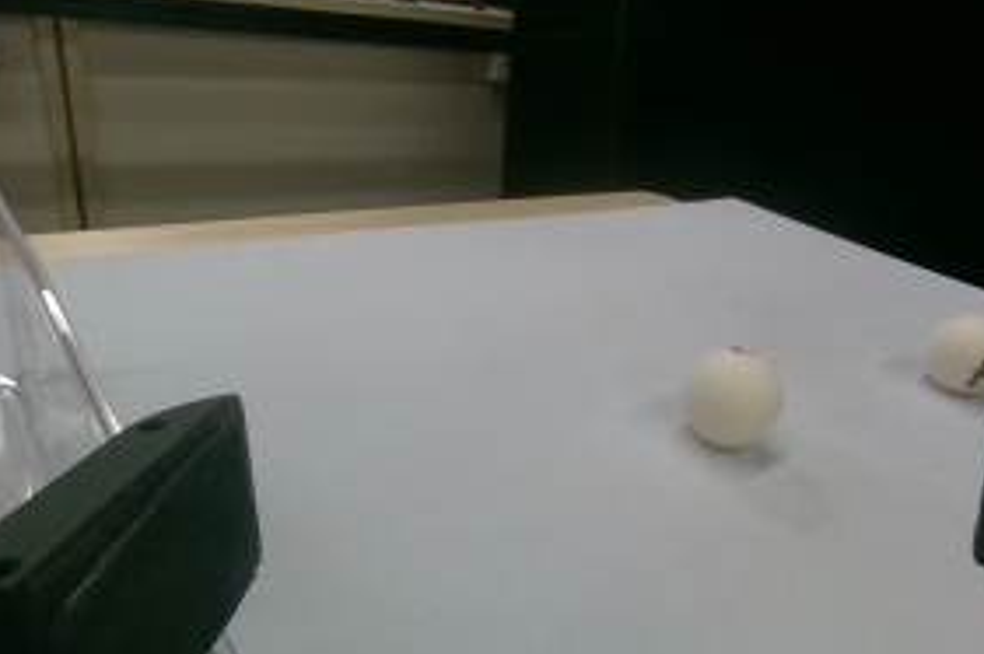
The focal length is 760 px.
the white ping-pong ball at column 733, row 393 - width:
36 mm
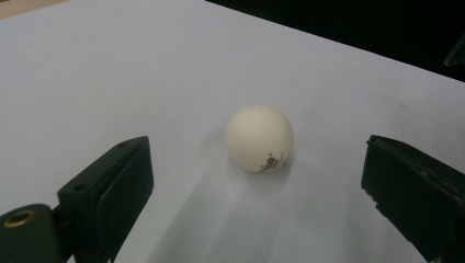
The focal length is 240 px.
the white table tennis ball - width:
37 mm
